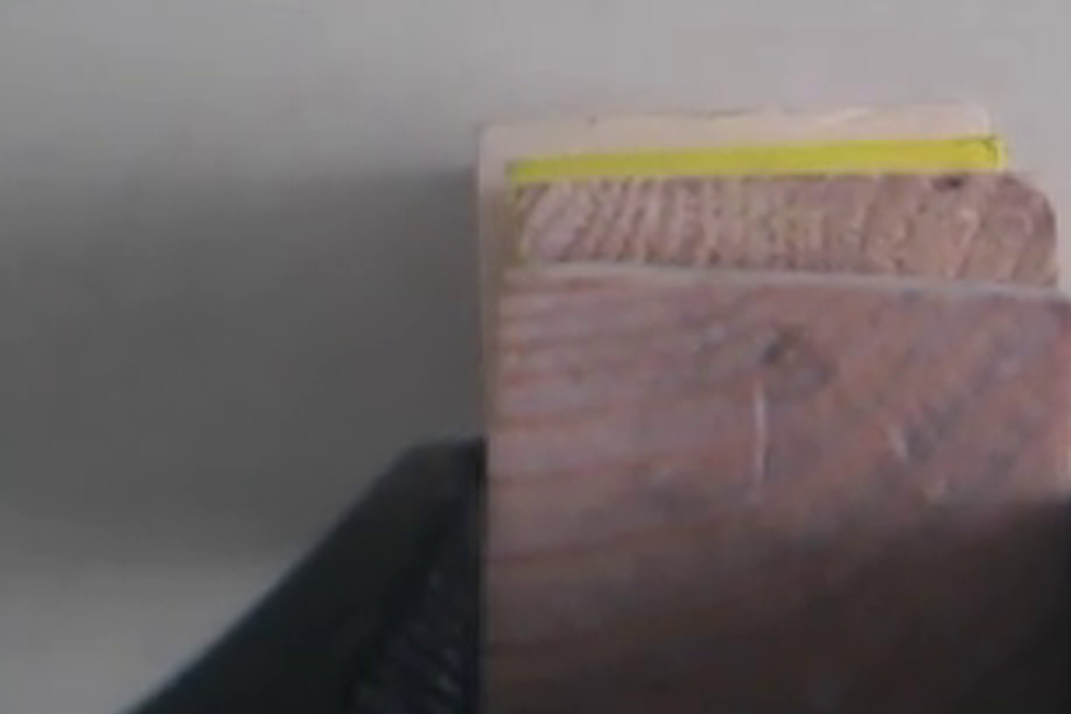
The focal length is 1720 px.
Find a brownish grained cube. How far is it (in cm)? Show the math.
Position in the image: (750, 467)
Edge pixels: (488, 573), (1069, 596)
Apparent size = √((1069 - 488)² + (596 - 573)²) = 581 px
True size ≈ 3.6 cm
Depth = focal length × true size / apparent size = 1720 × 3.6 / 581 = 10.7 cm
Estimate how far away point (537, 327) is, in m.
0.109
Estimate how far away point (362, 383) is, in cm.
33.3
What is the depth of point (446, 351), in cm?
33.4
